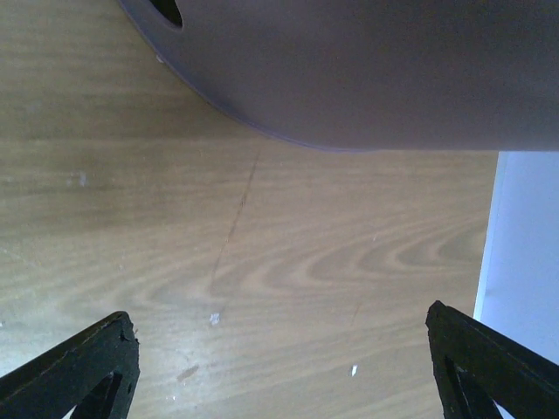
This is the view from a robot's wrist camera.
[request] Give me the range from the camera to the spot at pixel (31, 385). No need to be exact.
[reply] approximately 0.05 m
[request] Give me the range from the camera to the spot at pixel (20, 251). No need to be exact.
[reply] approximately 0.11 m
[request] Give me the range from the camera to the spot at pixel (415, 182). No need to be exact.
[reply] approximately 0.17 m
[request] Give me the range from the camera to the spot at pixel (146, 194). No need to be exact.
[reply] approximately 0.12 m
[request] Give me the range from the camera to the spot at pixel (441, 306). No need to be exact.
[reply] approximately 0.09 m
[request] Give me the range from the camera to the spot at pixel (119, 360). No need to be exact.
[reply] approximately 0.09 m
